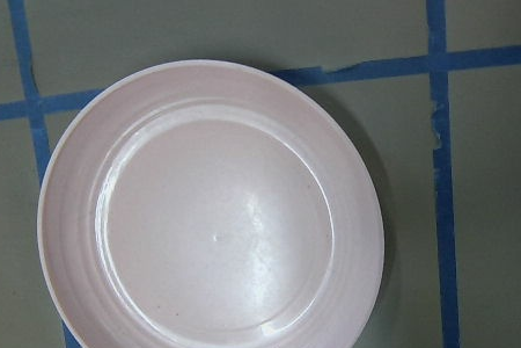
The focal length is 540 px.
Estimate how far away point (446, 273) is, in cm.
31.5
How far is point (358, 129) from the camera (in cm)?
30.7
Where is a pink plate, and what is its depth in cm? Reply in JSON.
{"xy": [210, 217], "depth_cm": 32.4}
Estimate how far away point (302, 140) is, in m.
0.30
